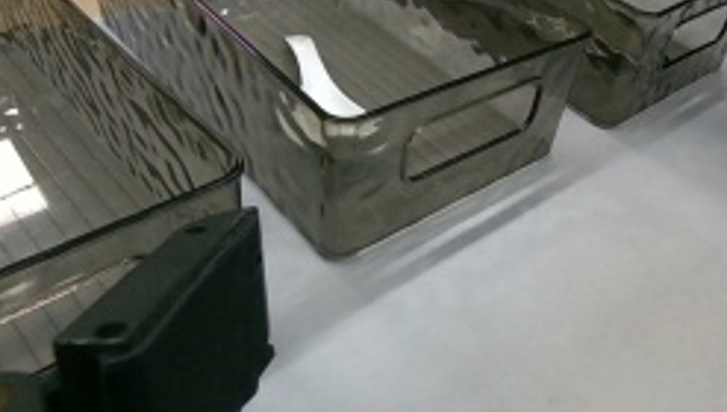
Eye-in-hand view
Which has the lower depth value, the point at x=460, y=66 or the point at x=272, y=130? That's the point at x=272, y=130.
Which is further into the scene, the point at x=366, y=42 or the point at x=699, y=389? The point at x=366, y=42 is the farther one.
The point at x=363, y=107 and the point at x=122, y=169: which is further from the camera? The point at x=363, y=107 is further.
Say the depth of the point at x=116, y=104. Maybe 28.5 centimetres.
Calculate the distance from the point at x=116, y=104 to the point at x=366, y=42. Around 18.4 centimetres.
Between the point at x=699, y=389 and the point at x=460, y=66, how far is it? Somewhere around 22.9 centimetres.
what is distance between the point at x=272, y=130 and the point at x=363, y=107 10.2 centimetres or so.
